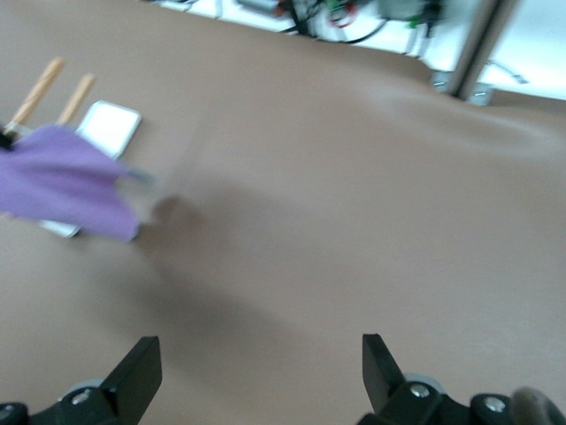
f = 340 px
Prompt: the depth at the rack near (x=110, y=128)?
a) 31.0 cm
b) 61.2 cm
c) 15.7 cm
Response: b

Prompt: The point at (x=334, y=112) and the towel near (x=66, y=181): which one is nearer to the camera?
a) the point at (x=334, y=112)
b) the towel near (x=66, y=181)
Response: b

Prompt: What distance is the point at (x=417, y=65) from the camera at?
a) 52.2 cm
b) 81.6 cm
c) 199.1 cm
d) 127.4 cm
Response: a

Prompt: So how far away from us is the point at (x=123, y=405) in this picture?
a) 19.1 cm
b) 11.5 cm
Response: b

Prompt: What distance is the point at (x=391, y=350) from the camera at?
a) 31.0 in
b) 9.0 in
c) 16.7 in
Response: c

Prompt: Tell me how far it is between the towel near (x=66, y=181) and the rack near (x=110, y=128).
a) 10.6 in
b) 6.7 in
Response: a

